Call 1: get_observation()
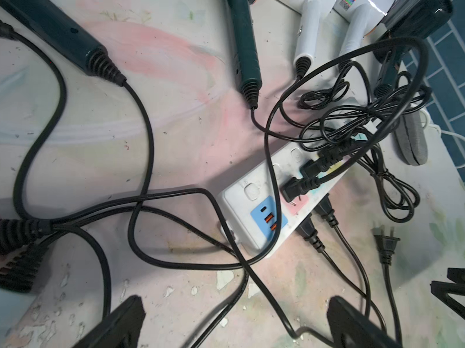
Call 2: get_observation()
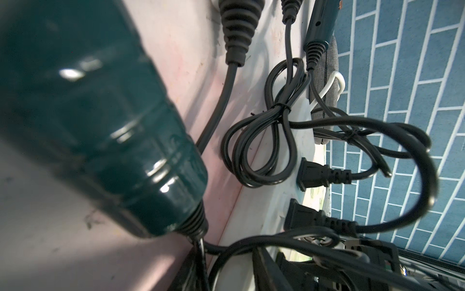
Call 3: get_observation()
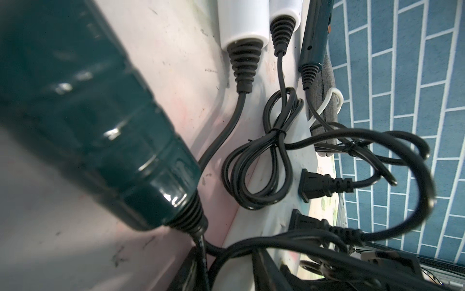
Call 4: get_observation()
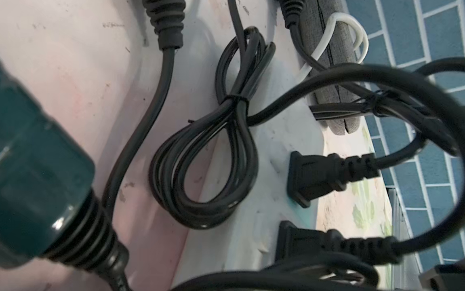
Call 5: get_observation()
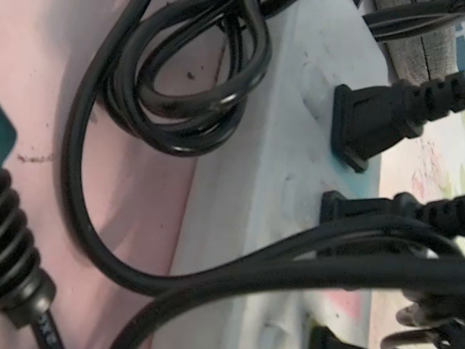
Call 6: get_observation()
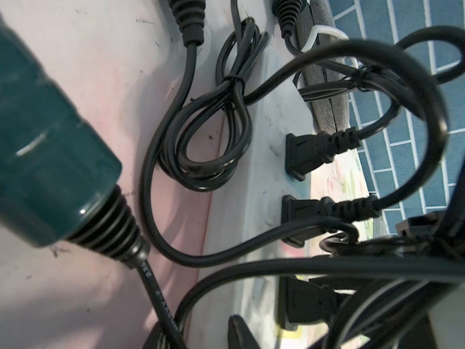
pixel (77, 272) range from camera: 0.07 m
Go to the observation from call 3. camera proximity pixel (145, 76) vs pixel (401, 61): Pixel (145, 76)
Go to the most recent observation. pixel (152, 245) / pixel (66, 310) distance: 0.04 m
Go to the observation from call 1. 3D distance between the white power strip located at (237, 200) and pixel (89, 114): 0.17 m
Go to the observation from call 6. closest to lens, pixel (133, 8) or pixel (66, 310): Pixel (66, 310)
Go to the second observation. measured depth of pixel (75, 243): 0.05 m
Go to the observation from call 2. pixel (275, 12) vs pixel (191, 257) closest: Pixel (191, 257)
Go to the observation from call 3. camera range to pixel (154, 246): 0.08 m
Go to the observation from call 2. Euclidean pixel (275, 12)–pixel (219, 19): 0.09 m
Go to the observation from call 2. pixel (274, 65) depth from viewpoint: 0.15 m
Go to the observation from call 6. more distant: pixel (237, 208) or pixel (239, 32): Pixel (239, 32)
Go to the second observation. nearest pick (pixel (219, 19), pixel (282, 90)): Pixel (219, 19)
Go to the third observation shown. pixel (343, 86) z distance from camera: 0.45 m
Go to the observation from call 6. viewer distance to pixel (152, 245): 0.09 m
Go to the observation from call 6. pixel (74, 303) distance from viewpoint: 0.07 m
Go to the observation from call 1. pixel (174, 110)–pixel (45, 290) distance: 0.19 m
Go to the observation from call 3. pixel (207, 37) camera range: 0.10 m
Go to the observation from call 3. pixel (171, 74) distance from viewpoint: 0.08 m
